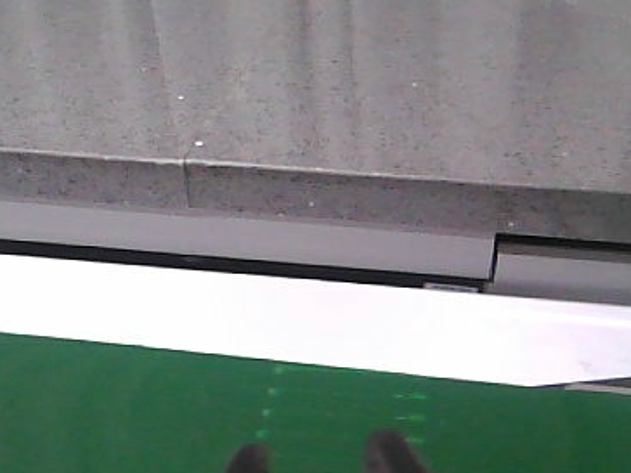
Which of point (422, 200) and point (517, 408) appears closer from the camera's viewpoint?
point (517, 408)

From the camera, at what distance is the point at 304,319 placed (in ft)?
1.977

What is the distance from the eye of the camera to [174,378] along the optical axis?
1.451ft

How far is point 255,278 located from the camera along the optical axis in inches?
25.48

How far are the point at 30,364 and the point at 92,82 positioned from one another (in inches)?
13.37

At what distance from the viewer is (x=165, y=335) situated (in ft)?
1.938

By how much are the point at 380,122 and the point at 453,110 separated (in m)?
0.062

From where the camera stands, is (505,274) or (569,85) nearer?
(505,274)

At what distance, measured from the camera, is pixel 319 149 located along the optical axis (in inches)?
24.19

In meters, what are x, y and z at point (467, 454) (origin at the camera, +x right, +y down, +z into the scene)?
(0.071, 0.102, 0.397)

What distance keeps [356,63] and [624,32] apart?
26.6cm

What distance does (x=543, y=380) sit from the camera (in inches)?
21.43

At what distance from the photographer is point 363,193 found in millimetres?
589

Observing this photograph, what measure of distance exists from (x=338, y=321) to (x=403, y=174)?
11.2cm

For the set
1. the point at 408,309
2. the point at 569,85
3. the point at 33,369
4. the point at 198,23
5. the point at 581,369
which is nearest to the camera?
the point at 33,369

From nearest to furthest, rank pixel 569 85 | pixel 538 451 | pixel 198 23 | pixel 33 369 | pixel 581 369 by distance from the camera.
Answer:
pixel 538 451 → pixel 33 369 → pixel 581 369 → pixel 569 85 → pixel 198 23

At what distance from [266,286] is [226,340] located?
6.8 centimetres

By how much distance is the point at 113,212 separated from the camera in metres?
0.643

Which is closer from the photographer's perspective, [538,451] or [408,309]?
[538,451]

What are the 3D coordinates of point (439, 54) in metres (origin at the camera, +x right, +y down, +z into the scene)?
(0.111, -0.163, 0.777)

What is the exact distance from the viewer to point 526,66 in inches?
29.40

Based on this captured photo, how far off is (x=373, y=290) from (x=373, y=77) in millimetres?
200

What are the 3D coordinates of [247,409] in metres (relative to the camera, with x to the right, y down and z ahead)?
(-0.034, 0.087, 0.422)
